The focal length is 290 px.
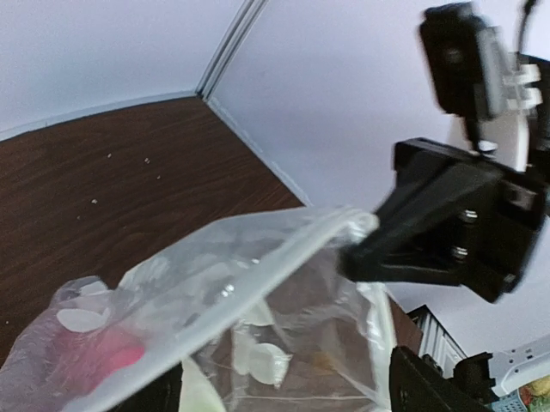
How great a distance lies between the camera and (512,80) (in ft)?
0.296

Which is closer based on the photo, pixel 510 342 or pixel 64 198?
pixel 64 198

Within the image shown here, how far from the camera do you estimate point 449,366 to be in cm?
50.8

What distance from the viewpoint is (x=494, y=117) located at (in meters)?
0.101

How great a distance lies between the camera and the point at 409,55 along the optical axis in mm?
407

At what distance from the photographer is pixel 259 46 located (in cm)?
52.4

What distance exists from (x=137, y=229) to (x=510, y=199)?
363 mm

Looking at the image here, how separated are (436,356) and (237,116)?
2.237ft

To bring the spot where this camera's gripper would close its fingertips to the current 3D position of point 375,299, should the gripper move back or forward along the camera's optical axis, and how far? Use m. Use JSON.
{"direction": "forward", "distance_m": 0.036}

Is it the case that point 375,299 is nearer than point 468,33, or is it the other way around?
point 468,33

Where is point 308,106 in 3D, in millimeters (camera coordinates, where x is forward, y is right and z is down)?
(531, 50, -210)

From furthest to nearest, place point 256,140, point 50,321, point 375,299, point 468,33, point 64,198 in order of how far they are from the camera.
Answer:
point 256,140 > point 64,198 > point 50,321 > point 375,299 > point 468,33

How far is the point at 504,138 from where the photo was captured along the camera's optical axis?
115 mm

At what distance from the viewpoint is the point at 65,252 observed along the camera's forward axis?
25.5cm

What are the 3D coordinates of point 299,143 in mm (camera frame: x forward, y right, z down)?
(572, 35, -144)

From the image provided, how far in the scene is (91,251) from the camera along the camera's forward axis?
27.6 cm

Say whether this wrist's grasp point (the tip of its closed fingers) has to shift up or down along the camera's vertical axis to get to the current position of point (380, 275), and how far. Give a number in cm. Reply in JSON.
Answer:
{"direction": "up", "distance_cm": 2.7}

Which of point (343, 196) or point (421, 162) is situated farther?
point (343, 196)

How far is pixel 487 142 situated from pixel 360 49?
0.410m

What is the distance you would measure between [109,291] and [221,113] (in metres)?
0.473

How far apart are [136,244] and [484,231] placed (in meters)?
0.338

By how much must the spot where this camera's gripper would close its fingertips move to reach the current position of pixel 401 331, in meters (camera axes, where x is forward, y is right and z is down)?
(0.396, 0.227, 0.170)

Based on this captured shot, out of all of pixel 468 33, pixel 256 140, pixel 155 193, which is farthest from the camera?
pixel 256 140

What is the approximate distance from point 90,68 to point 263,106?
0.348m

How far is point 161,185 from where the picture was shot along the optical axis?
0.388 metres

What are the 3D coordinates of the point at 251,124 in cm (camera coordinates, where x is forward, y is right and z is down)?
(60.6, -6.7, -19.8)

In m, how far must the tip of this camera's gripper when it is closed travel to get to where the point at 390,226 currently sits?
0.068
